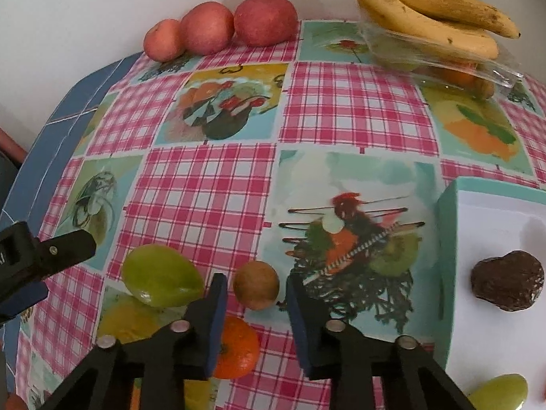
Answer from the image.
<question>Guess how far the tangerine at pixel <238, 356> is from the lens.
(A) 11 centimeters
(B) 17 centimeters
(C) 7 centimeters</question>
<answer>A</answer>
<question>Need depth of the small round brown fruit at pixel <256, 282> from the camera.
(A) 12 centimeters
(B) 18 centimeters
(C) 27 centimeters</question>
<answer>A</answer>
